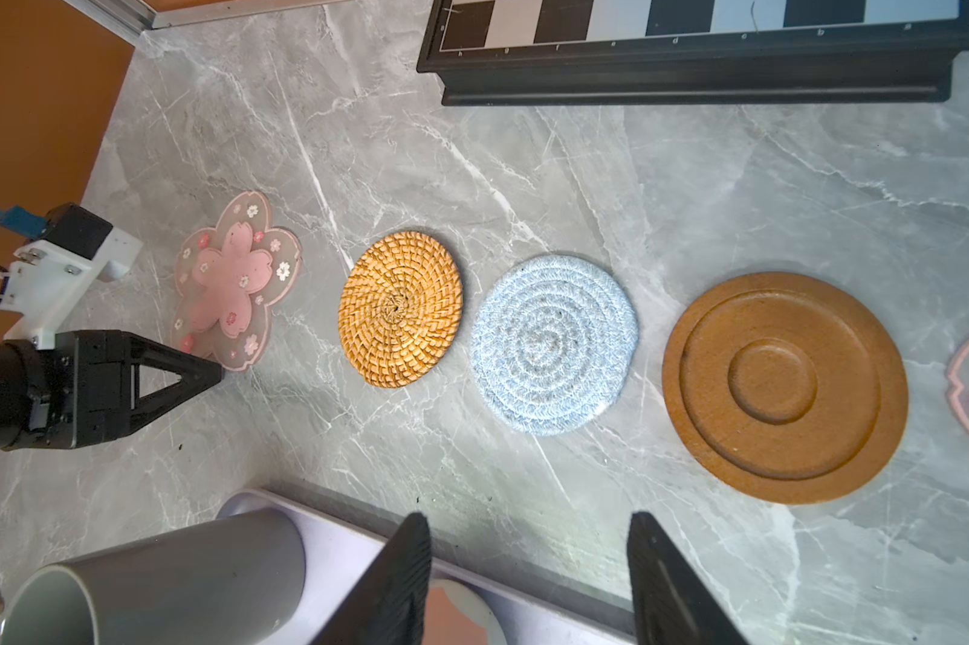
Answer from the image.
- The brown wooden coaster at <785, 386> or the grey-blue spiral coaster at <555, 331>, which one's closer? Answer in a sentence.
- Between the grey-blue spiral coaster at <555, 331> and the brown wooden coaster at <785, 386>, the one more in the foreground is the brown wooden coaster.
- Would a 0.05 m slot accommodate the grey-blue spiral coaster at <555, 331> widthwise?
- no
